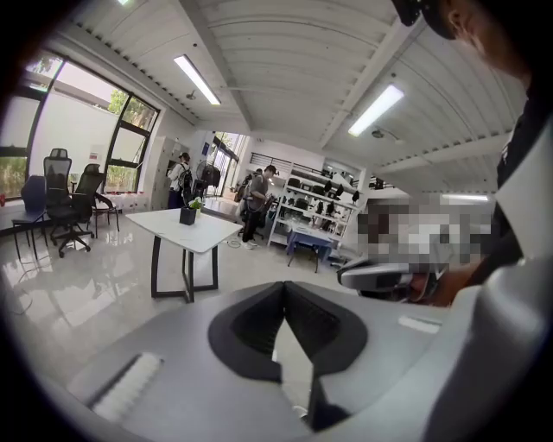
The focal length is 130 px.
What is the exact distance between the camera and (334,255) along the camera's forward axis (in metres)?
2.824

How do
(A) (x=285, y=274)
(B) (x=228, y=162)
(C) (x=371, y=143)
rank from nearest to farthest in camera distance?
(A) (x=285, y=274)
(C) (x=371, y=143)
(B) (x=228, y=162)

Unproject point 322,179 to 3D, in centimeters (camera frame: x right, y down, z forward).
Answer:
(98.2, -90.1, 273.7)

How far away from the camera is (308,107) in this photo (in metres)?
1.941

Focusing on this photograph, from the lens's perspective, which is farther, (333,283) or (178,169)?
(178,169)

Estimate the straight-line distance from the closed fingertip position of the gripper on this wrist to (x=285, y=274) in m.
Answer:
2.027

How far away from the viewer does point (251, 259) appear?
2.141 meters

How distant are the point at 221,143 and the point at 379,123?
5040mm

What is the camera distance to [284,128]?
9.567 feet

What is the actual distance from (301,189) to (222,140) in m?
3.946

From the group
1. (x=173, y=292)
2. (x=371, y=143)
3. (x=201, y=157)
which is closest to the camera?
(x=173, y=292)

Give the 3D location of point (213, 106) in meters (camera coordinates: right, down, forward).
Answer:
(-1.581, -2.777, 2.394)

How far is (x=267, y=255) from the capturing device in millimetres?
2506

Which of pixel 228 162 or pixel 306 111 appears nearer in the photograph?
pixel 306 111

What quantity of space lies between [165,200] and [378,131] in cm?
467.3

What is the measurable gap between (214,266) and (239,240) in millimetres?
1632

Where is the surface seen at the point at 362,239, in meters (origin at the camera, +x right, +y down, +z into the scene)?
(1.961, 0.467, 2.719)

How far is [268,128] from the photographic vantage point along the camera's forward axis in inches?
121.58

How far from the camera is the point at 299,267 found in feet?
7.751

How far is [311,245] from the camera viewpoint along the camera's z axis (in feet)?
8.577

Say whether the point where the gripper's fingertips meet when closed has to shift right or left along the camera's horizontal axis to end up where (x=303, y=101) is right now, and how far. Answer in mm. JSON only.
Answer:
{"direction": "right", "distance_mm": 440}

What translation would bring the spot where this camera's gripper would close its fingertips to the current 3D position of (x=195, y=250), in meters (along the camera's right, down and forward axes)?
(-0.418, 0.102, 0.464)

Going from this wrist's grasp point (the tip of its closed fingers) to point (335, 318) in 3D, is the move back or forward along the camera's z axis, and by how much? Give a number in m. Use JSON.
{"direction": "back", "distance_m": 0.054}

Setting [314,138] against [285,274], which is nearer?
[285,274]

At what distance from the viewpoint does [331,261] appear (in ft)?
9.755

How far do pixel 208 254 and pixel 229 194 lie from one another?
144.82 inches

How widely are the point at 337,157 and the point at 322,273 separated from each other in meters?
2.923
